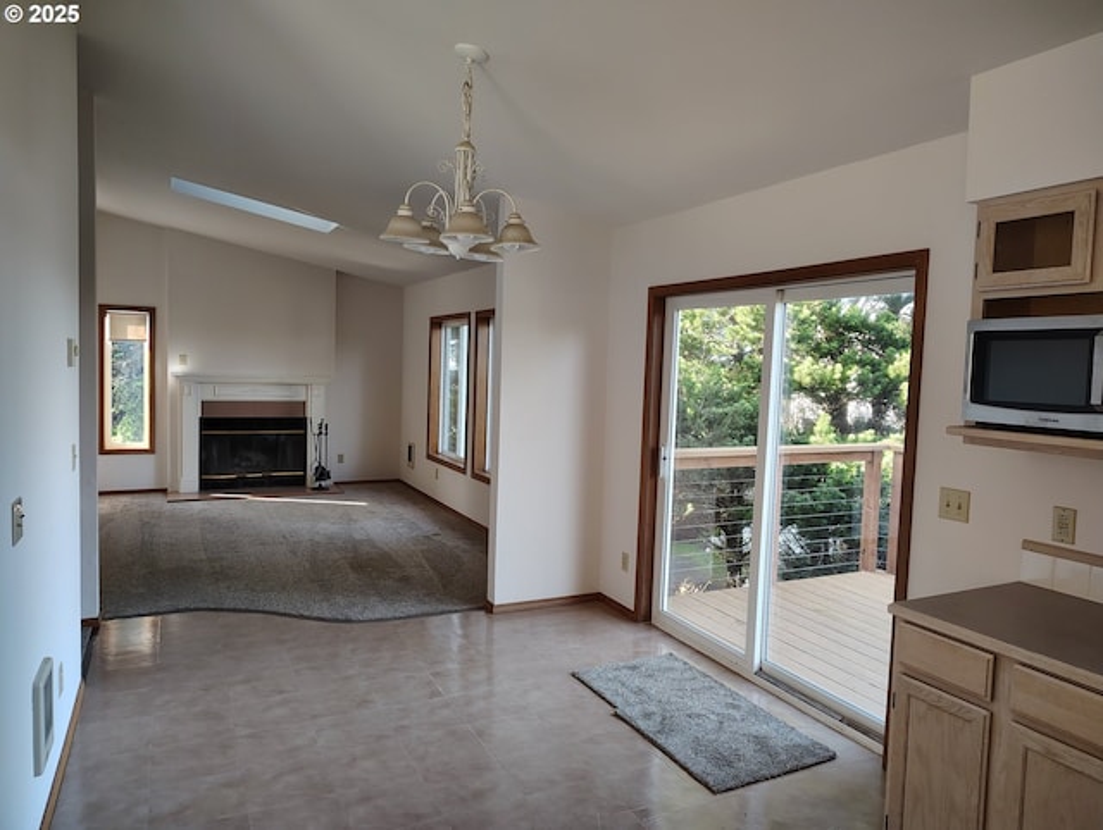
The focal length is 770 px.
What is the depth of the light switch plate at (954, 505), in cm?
271.2
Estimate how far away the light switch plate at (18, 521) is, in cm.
200.8
